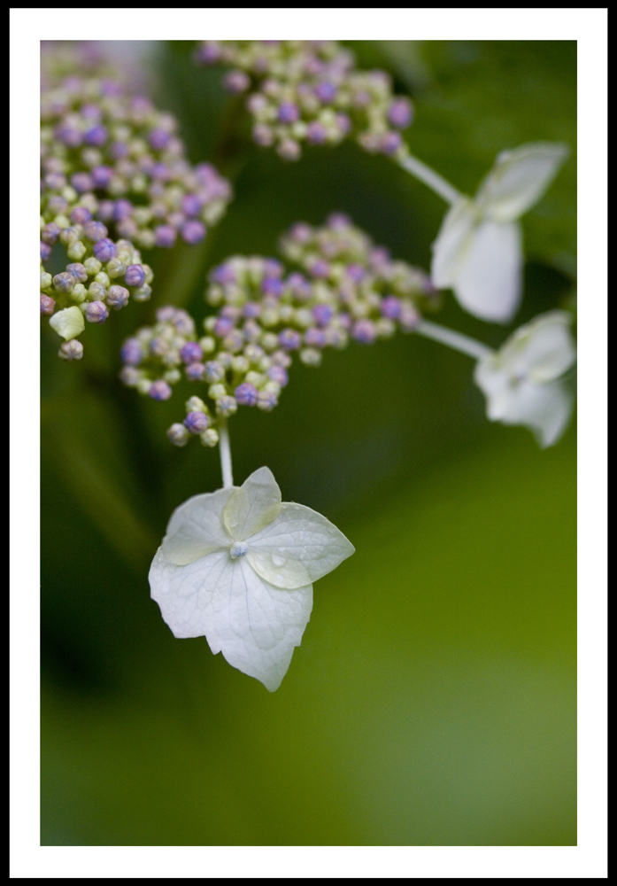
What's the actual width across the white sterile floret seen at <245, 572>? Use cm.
About 2.8cm

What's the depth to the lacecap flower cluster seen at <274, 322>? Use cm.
About 16.5cm

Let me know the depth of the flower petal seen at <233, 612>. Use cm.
About 15.0cm

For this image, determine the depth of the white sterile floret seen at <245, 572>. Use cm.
About 15.2cm

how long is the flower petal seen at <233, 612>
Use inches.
About 0.9in

